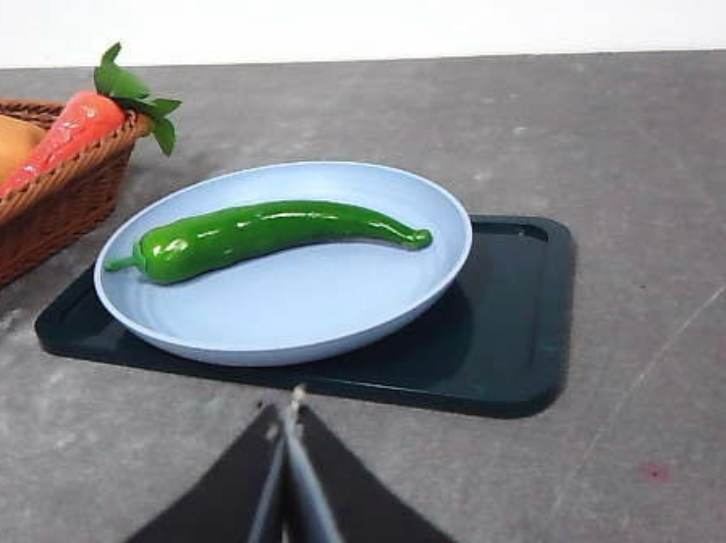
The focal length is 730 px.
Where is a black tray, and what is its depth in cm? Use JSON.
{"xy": [487, 353], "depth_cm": 33.1}
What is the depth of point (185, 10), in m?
0.785
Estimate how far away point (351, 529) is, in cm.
8.5
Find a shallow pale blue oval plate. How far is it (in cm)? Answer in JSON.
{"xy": [314, 301], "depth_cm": 37.7}
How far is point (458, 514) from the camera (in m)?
0.262
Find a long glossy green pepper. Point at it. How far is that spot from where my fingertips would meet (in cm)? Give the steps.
Where the fingertips would meet: pixel (292, 457), depth ≈ 12.3 cm
Long glossy green pepper: pixel (196, 244), depth ≈ 39.5 cm
Ahead = object depth − fingertip depth = 39.5 − 12.3 = 27.2 cm
Right of the fingertips ≈ -5.0 cm
Down from the fingertips ≈ -5.0 cm
Total distance = √(ahead² + right² + down²) = √(27.2² + (-5.0)² + (-5.0)²) = 28.1 cm
